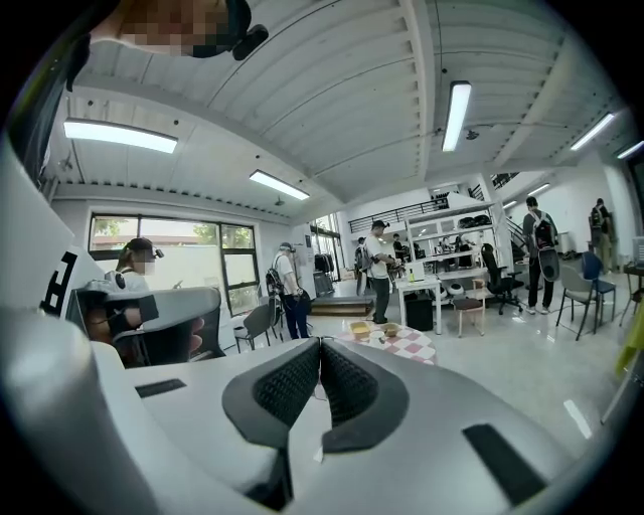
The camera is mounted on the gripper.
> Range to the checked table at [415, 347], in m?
roughly 0.63m
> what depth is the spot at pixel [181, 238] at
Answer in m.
roughly 2.42m
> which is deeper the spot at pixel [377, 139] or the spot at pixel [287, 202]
the spot at pixel [287, 202]
